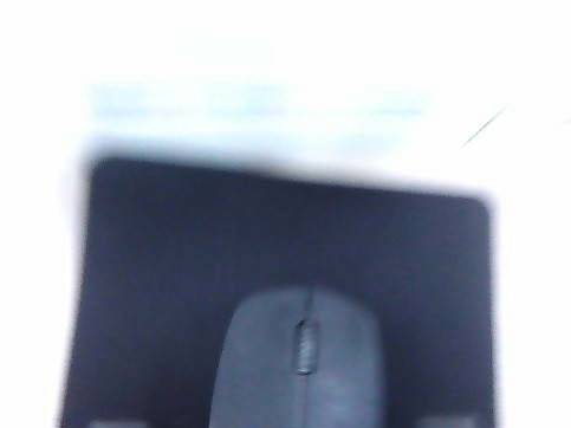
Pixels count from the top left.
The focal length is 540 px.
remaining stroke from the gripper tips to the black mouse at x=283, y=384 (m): 0.07
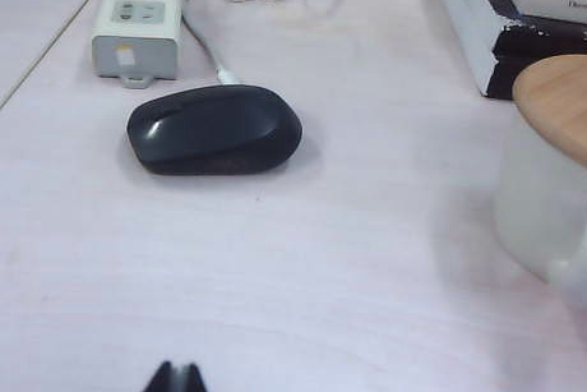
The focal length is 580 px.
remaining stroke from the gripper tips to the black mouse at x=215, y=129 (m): 0.20
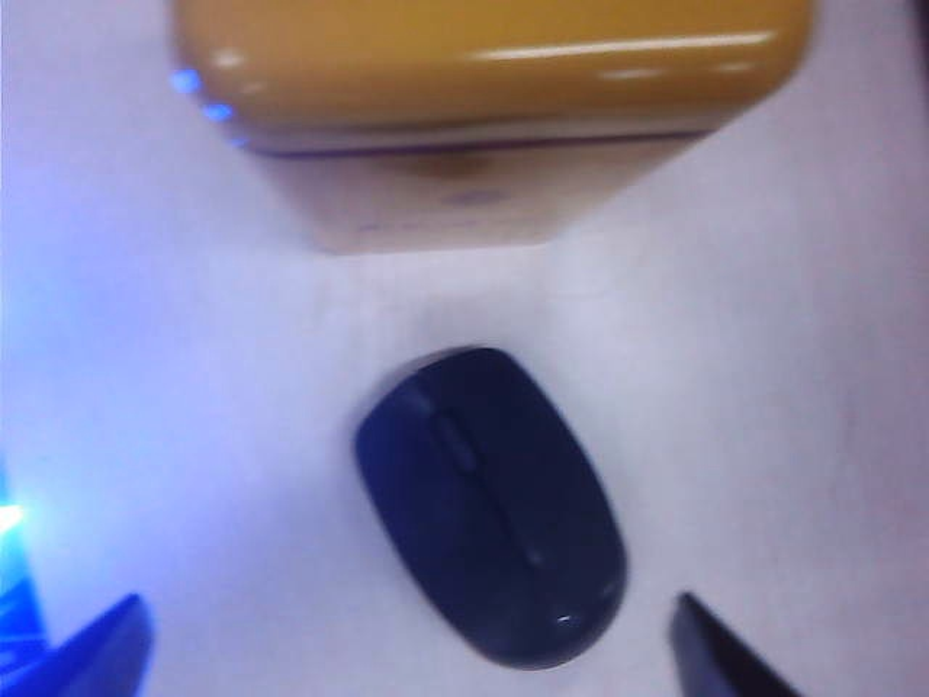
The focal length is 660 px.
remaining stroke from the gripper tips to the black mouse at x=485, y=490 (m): 0.08
